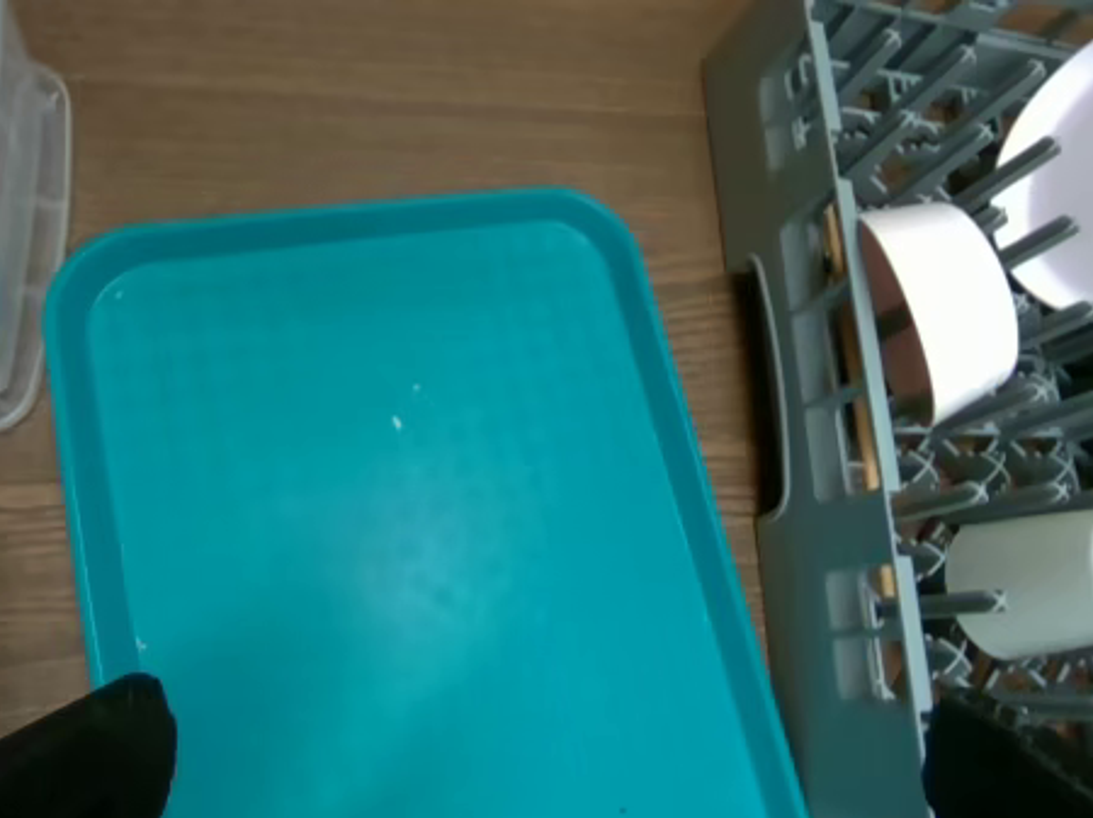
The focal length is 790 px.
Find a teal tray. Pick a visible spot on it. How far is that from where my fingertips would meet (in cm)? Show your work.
Where the fingertips would meet: at (545, 718), depth ≈ 9.5 cm
Teal tray: at (409, 571), depth ≈ 38.6 cm
Forward = object depth − fingertip depth = 38.6 − 9.5 = 29.1 cm
Right of the fingertips ≈ -7.0 cm
Down from the fingertips ≈ 3.1 cm
Distance = √(forward² + right² + down²) = √(29.1² + (-7.0)² + 3.1²) = 30.1 cm
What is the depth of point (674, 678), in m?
0.411
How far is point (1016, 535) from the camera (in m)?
0.402
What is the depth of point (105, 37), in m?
0.413
